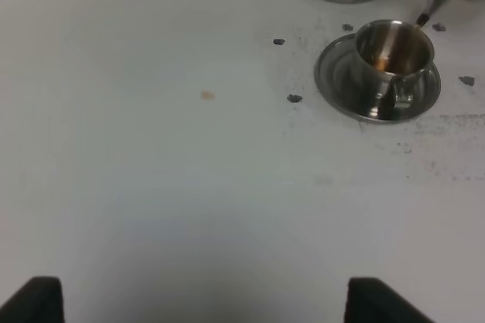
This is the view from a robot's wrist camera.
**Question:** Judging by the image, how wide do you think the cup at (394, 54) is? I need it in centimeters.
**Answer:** 5.2 centimetres

